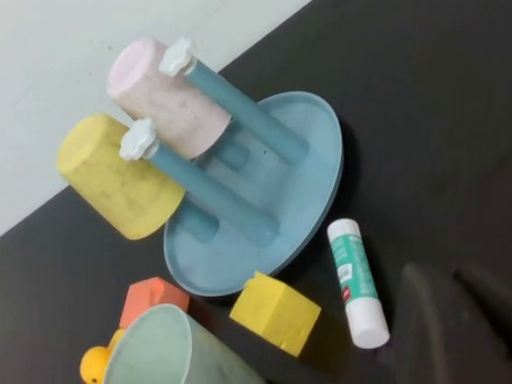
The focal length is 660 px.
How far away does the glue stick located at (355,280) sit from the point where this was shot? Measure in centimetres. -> 33.8cm
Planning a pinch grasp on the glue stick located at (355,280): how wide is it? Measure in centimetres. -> 1.7cm
